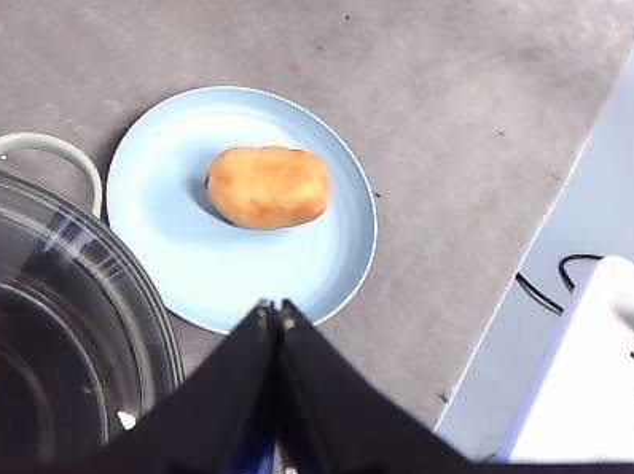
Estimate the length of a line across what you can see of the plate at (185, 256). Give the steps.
Real size ≈ 20.6 cm
Edge pixels: (166, 99), (324, 320)
Size in pixels = √((324 - 166)² + (320 - 99)²) = 272 px
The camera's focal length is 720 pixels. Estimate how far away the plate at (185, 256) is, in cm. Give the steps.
Distance = focal length · real size / size in pixels = 720 · 20.6 / 272 = 54.5 cm
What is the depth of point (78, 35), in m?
0.578
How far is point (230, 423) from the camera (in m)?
0.087
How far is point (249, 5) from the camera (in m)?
0.645
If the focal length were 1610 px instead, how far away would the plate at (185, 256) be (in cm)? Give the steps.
Distance = focal length · real size / size in pixels = 1610 · 20.6 / 272 = 121.9 cm
